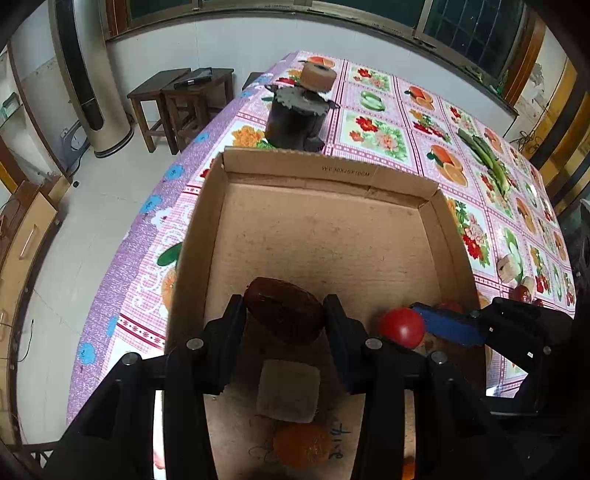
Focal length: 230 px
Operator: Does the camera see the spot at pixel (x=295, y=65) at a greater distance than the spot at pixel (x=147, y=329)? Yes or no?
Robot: yes
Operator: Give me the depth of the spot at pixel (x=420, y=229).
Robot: 7.6 in
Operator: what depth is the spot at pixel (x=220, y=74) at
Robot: 38.1 in
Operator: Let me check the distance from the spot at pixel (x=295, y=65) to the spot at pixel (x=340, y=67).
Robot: 4.2 in
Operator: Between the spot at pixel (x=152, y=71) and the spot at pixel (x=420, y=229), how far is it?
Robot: 70.9 in
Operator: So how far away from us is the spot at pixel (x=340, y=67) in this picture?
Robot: 15.3 in
